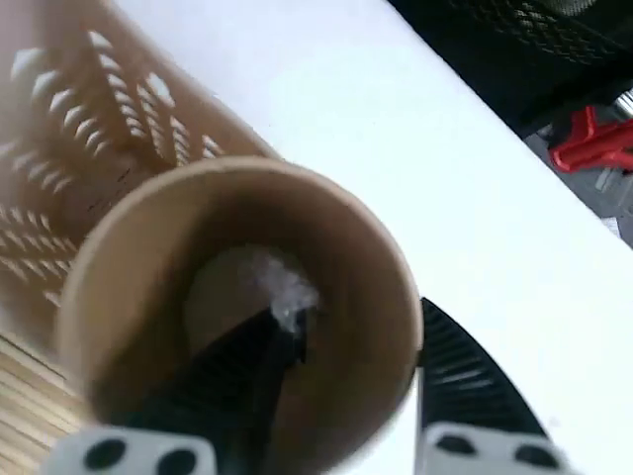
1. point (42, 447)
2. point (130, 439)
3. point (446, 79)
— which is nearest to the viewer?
point (130, 439)

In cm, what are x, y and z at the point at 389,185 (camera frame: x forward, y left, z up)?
(31.7, -5.5, 3.2)

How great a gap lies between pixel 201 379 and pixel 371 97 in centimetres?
26.6

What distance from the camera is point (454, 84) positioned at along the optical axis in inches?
13.25

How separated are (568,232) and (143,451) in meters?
0.366

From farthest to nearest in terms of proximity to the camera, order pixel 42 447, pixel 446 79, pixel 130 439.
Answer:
pixel 446 79
pixel 42 447
pixel 130 439

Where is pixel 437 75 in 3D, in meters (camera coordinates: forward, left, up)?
(0.333, -0.094, 0.114)

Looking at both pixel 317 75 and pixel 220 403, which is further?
pixel 317 75

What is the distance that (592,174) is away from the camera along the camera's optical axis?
3.636 feet

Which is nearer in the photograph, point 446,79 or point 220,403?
point 220,403

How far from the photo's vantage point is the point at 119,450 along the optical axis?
2.87 inches

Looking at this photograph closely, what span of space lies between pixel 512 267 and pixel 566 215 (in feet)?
0.217

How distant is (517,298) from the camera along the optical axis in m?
0.337

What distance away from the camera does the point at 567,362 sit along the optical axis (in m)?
0.344

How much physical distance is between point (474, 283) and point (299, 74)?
0.635ft

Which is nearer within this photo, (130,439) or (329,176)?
(130,439)

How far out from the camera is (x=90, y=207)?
25.3 centimetres

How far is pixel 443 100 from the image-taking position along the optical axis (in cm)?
33.3

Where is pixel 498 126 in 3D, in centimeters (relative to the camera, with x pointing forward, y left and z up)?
(34.5, -14.4, 8.0)

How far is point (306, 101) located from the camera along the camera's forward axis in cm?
30.6

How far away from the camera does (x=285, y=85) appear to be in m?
0.303

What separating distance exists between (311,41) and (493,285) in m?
0.218

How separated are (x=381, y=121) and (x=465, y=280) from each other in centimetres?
13.0
